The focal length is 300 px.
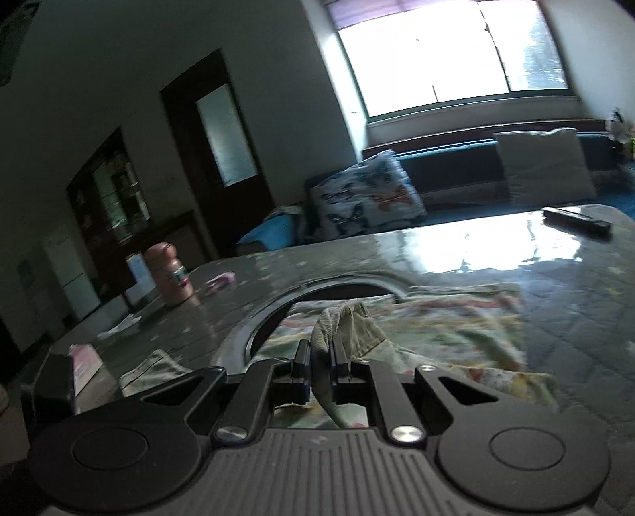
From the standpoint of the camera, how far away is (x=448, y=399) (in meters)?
0.067

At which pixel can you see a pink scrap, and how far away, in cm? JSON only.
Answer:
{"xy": [218, 282], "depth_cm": 71.2}

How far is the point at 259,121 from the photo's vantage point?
7.305 ft

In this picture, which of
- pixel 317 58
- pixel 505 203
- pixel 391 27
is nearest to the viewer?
pixel 505 203

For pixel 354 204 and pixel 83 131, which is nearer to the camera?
pixel 354 204

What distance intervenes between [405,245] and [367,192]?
1244mm

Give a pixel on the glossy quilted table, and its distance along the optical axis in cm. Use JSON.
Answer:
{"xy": [499, 245], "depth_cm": 44.8}

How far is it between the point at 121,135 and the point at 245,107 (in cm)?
194.8

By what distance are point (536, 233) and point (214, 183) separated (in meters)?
3.026

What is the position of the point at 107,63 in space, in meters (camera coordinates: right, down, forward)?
(-2.674, -2.549, 2.464)

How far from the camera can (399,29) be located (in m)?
2.094

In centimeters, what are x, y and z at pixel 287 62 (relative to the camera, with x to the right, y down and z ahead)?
(-22.5, -150.0, 191.8)

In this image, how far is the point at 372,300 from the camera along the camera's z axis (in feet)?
1.405

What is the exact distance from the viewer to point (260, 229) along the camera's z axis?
1.824m

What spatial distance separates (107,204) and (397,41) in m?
4.388

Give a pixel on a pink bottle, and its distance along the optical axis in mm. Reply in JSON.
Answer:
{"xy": [168, 276], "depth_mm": 655}

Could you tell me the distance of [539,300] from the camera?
0.288 meters

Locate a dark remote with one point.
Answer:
(578, 221)

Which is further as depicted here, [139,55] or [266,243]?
[139,55]

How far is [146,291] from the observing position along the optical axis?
12.456 ft

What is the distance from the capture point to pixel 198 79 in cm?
234.4
